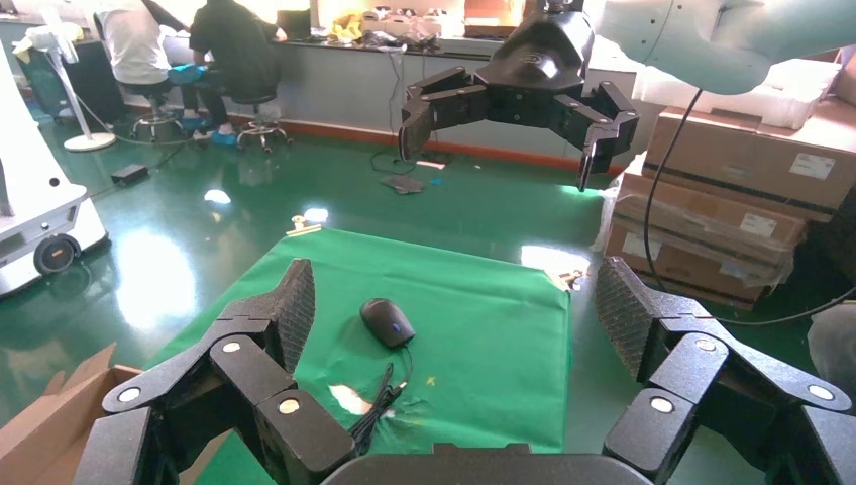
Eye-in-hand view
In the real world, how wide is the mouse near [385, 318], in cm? roughly 5.7 cm
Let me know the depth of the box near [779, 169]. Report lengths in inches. Around 57.7 in.
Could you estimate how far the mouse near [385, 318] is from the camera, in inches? About 27.5 in from the camera.
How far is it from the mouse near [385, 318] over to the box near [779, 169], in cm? approx 151.6 cm
